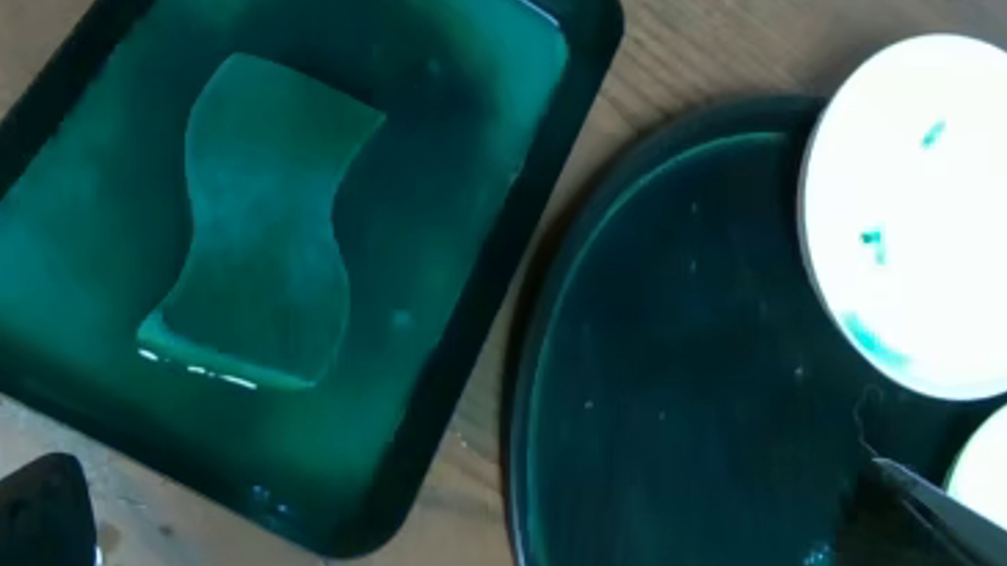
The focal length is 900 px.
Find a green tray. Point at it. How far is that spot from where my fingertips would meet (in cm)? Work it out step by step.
Where the fingertips would meet: at (457, 506), depth: about 9.5 cm
Green tray: at (213, 255), depth: about 34.4 cm
Ahead = object depth - fingertip depth = 34.4 - 9.5 = 24.9 cm
Right of the fingertips: about -9.6 cm
Down from the fingertips: about -0.8 cm
Total distance = sqrt(ahead^2 + right^2 + down^2) = sqrt(24.9^2 + (-9.6)^2 + (-0.8)^2) = 26.7 cm
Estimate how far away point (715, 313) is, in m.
0.423
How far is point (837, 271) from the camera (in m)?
0.439
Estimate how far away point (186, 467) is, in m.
0.326
